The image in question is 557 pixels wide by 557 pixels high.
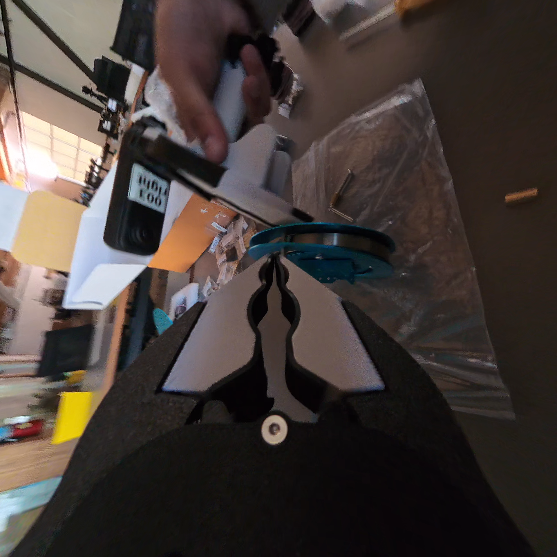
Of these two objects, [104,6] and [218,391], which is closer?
[218,391]

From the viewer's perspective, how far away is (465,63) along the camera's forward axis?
0.198 m

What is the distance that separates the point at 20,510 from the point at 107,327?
3.379m

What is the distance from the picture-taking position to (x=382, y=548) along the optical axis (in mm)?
37

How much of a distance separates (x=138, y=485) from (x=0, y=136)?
8.214 metres

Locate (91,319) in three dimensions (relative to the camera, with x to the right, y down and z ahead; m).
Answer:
(-1.525, 0.333, 1.909)

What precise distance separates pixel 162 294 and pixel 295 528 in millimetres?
3267

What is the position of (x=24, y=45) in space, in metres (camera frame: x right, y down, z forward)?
(-4.859, -4.444, 4.466)

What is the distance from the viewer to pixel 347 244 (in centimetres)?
14.5

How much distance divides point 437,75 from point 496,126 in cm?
8.3

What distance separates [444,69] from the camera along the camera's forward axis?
0.688ft

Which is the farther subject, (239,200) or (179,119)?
(179,119)

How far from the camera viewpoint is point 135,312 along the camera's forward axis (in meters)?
1.189

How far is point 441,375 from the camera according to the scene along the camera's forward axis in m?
0.174

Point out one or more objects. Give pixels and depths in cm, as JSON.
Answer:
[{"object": "blue two-plate assembly", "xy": [324, 253], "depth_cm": 15.5}, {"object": "Allen key", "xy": [339, 192], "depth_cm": 27.0}]

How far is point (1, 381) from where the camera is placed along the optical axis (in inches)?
166.58

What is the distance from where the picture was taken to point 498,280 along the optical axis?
161mm

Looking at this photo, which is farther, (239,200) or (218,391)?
(239,200)
